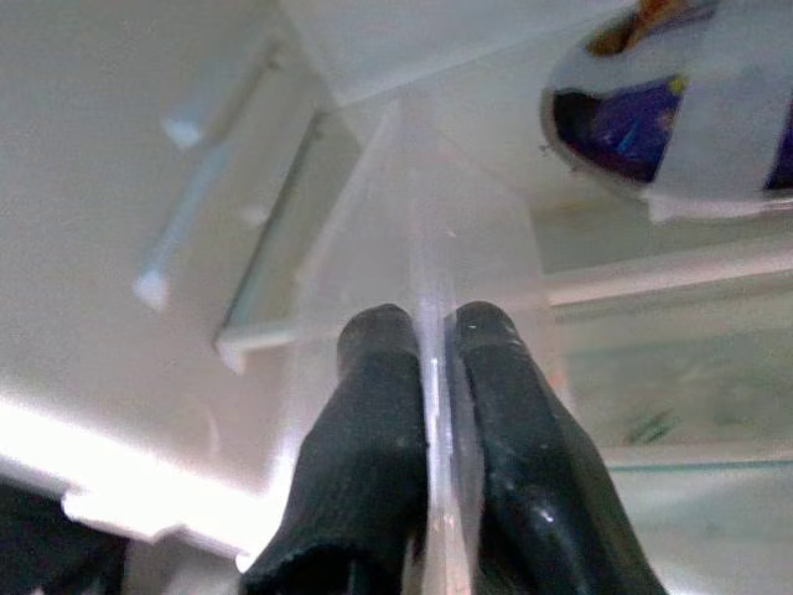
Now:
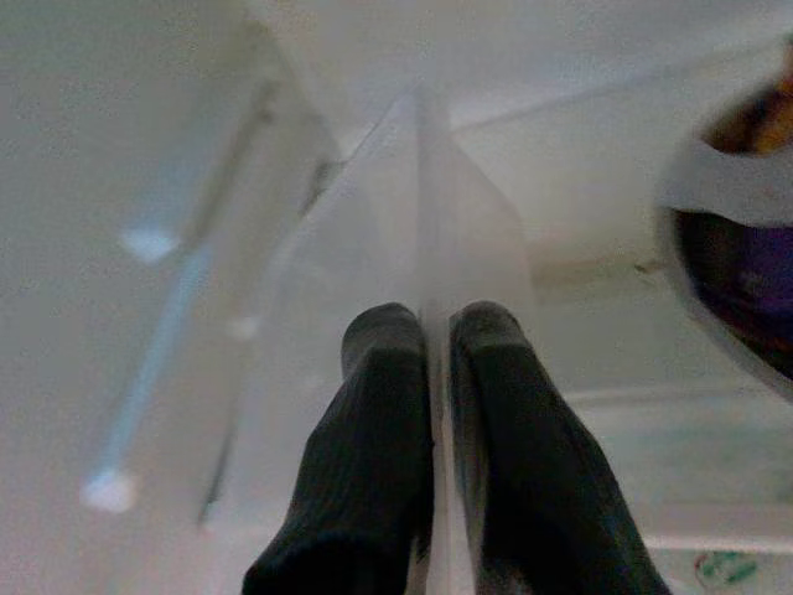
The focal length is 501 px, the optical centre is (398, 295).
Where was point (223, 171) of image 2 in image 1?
[240, 97]
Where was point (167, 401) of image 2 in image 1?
[193, 248]
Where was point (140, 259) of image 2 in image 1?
[177, 143]
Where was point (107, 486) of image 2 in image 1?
[148, 291]
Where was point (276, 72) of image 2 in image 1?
[284, 33]
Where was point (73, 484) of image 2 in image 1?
[127, 279]
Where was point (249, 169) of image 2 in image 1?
[260, 100]
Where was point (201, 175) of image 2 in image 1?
[223, 95]
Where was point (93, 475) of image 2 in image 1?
[140, 279]
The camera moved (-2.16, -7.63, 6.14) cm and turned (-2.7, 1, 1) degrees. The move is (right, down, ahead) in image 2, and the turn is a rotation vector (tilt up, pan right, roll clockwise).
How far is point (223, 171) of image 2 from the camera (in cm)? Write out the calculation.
In image 1: (240, 97)
Lens distortion: small
With the camera's turn undone = (240, 97) rotated by (2.7, -1, -1) degrees = (223, 71)
Disparity in y = 71 - 171 = -100 px
Pixels from centre = 71 - 295 = -224 px
Depth = (focal length * move down - pixels from centre * move ahead) / disparity = (501 * (-7.63) - (-224) * 6.14) / (-100) = (-3822.63 - (-1375.36)) / (-100) = -2447.27 / (-100) = 24.5 cm
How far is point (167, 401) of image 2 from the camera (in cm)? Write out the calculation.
In image 1: (193, 248)
Lens distortion: small
With the camera's turn undone = (193, 248) rotated by (2.7, -1, -1) degrees = (181, 227)
Disparity in y = 227 - 401 = -174 px
Pixels from centre = 227 - 295 = -68 px
Depth = (focal length * move down - pixels from centre * move ahead) / disparity = (501 * (-7.63) - (-68) * 6.14) / (-174) = (-3822.63 - (-417.52)) / (-174) = -3405.11 / (-174) = 19.6 cm
